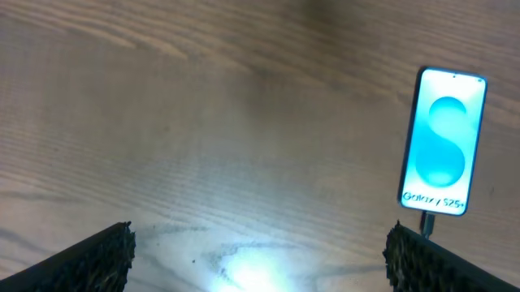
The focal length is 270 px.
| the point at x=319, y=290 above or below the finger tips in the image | below |
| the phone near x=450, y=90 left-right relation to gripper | right |
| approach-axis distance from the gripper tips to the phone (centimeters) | 21.7 |
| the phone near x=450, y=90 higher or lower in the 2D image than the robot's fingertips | higher |
